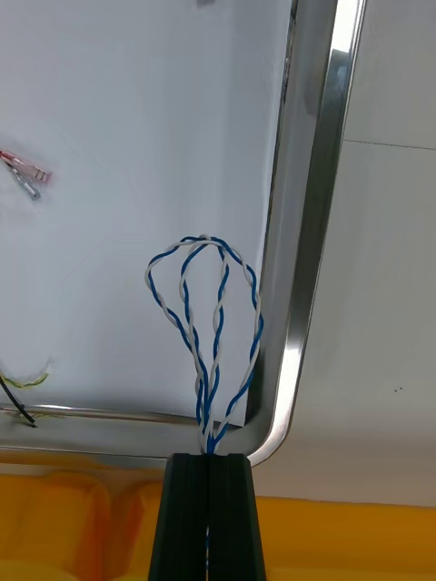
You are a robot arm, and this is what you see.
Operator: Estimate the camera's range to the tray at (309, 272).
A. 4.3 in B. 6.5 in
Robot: B. 6.5 in
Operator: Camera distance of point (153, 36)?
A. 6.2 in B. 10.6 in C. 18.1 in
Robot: A. 6.2 in
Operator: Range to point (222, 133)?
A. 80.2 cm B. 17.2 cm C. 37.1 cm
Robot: B. 17.2 cm
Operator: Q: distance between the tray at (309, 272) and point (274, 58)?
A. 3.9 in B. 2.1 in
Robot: A. 3.9 in
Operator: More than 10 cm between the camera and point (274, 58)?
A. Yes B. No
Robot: A. Yes
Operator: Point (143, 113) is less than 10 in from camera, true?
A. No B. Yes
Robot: B. Yes
